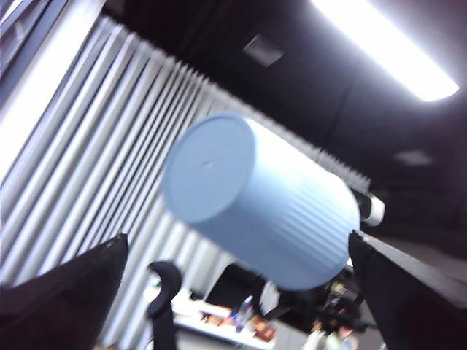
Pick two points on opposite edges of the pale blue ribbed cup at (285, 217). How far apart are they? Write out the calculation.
True span ≈ 10.3 cm
Edges: (176, 143), (347, 260)
Span in pixels = √((347 − 176)² + (260 − 143)²) = 207 px
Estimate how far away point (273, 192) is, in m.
0.142
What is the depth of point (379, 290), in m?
0.111
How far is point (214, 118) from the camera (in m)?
0.171
